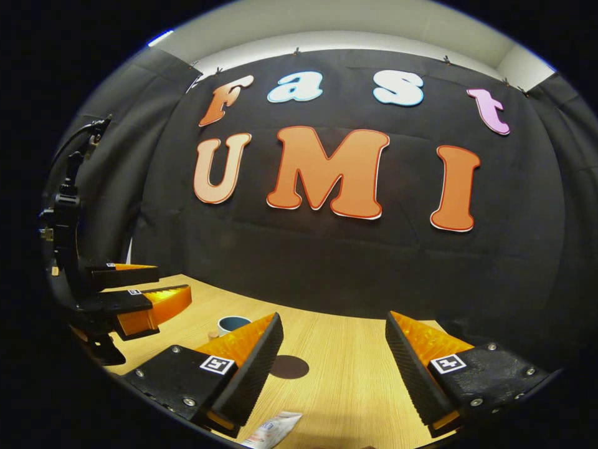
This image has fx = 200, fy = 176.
Input: camera to pixel (259, 121) distance pls
Reply in plain English.
Output: Pixel (259, 121) has a depth from the camera of 631 millimetres.
Input: Say the depth of pixel (256, 302). Reply in plain English.
Output: The z-distance from the camera to pixel (256, 302) is 634 millimetres.
Input: What's the range from the camera to pixel (426, 252)? Reply in plain English.
Output: Pixel (426, 252) has a depth from the camera of 470 millimetres.
Input: For this image, determine the depth of pixel (261, 128). Reply in plain English.
Output: Relative to the camera, pixel (261, 128) sits at a depth of 624 millimetres.
Input: What's the distance to pixel (313, 125) from the camera position? Reply in plain English.
Output: Pixel (313, 125) appears at a camera distance of 563 millimetres.
Input: depth of pixel (288, 283)
Reply in plain English.
Output: The image puts pixel (288, 283) at a depth of 618 millimetres.
Input: Give me the depth of pixel (238, 121). Reply in plain English.
Output: Judging by eye, pixel (238, 121) is 665 millimetres from the camera.
